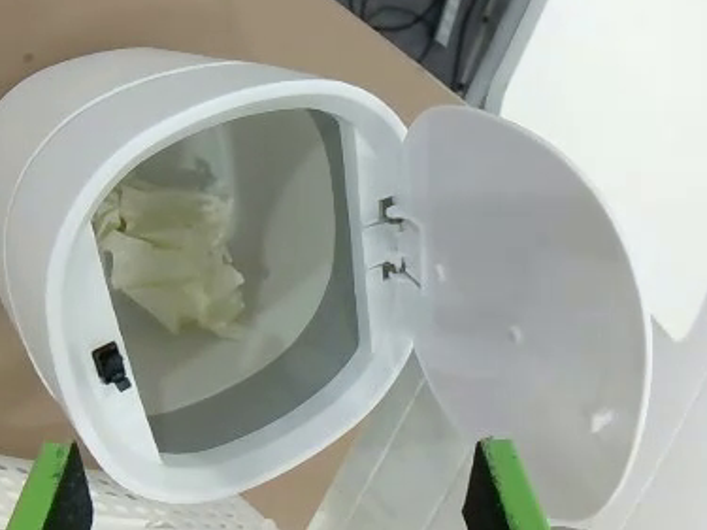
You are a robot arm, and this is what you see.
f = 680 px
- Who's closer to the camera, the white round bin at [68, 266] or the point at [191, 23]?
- The white round bin at [68, 266] is closer to the camera.
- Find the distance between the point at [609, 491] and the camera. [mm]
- Estimated at 153 mm.
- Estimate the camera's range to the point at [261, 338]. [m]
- That's 0.295 m.
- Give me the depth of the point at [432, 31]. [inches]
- The point at [432, 31] sits about 63.8 in away.
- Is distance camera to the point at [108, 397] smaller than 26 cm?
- yes
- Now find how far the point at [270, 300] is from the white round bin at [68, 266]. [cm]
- That's roughly 15.0 cm.
